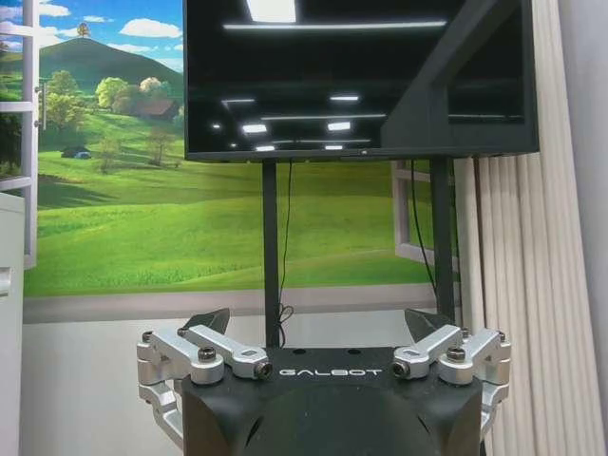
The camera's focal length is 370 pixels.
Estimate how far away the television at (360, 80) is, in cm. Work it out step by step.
True size ≈ 95.7 cm
Edges: (185, 80), (533, 80)
Size in the image = 533 - 185 = 348 px
Distance from the camera = focal length * true size / size in the image = 370 * 95.7 / 348 = 101.8 cm
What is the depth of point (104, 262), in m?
1.192
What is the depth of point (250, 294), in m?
1.211
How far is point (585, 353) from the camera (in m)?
1.104
